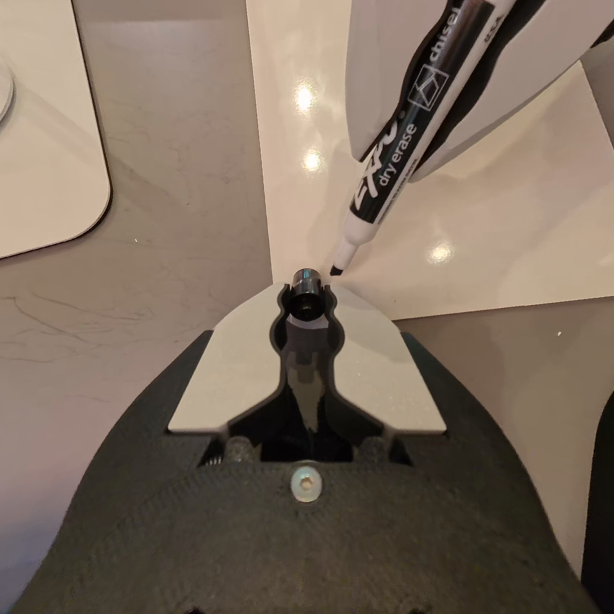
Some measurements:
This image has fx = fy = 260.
### The black marker cap located at (305, 297) or the grey marbled tabletop located at (166, 166): which one is farther away from the camera? Answer in a sentence.
It would be the grey marbled tabletop.

### Depth order question: does the point at (353, 360) come after the white whiteboard located at (448, 272) going away from the camera?
no

### Checking: how far is the point at (582, 528) from my camera right now? Answer in a sentence.
That's 5.1 in.

### I'd like the distance from the camera to the point at (424, 246). Answer in a sentence.
It's 6.1 in away.

### Depth estimate for the point at (593, 169), please. Tell me briefly.
Approximately 6.5 in.

### Say the depth of the point at (395, 390). Tell me briefly.
Around 2.8 in.

